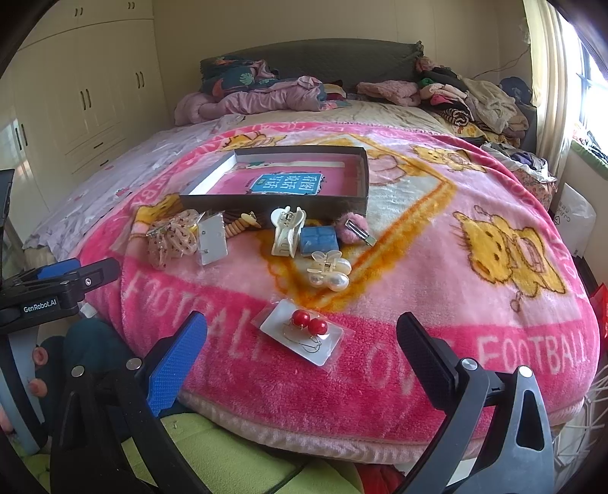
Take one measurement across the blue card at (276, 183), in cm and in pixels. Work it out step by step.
True span ≈ 12.6 cm
Opposite edges: (252, 183), (320, 183)
Span in pixels = 320 − 252 = 68 px
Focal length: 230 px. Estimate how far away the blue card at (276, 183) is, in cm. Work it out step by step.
Distance = focal length × true span ÷ span in pixels = 230 × 12.6 ÷ 68 = 42.6 cm
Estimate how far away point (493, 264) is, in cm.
23.4
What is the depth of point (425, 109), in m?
1.336
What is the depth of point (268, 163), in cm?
50.3
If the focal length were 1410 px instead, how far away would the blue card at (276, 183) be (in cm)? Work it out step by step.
Distance = focal length × true span ÷ span in pixels = 1410 × 12.6 ÷ 68 = 261.3 cm
